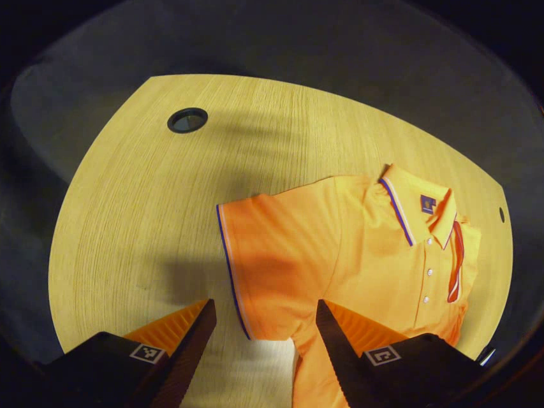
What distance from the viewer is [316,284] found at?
0.618 feet

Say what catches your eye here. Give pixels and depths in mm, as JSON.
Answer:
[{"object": "sleeve", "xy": [273, 264], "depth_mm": 189}, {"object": "wooden table", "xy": [139, 213], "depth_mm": 187}]

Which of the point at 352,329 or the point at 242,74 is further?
the point at 242,74

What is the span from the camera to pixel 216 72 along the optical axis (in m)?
0.280

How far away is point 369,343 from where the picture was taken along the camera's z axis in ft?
0.246

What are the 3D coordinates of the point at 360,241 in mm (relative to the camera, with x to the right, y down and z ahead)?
(101, 48, 215)

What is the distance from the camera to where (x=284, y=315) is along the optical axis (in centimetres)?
17.0

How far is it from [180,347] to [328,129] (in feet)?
1.026

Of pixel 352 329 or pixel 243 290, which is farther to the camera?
pixel 243 290

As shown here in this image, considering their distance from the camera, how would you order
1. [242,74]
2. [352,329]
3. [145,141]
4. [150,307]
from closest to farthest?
1. [352,329]
2. [150,307]
3. [145,141]
4. [242,74]

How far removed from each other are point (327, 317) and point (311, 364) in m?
0.106

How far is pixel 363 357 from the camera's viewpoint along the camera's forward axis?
6.1cm

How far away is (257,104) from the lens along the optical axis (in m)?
0.265

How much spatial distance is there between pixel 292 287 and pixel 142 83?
0.448 m

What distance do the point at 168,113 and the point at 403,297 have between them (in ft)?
1.390

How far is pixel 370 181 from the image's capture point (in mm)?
248

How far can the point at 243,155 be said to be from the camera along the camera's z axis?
0.755ft

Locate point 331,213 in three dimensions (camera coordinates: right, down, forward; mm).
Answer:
(66, 12, 221)
